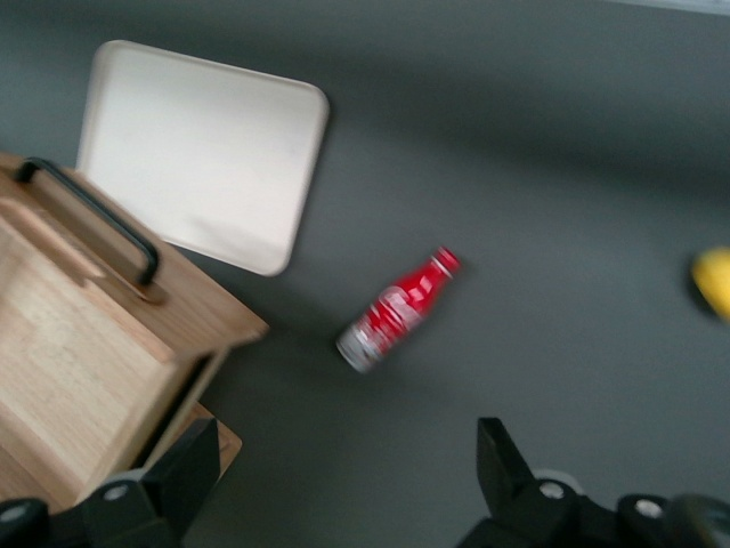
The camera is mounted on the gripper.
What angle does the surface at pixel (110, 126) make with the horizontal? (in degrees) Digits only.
0
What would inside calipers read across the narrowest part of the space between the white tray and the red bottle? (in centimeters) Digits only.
13.2
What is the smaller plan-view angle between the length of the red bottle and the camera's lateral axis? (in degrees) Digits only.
47
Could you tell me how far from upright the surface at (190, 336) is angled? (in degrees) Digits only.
5
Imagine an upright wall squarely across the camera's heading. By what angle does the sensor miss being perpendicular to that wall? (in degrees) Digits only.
15
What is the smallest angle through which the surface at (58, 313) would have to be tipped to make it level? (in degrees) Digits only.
9
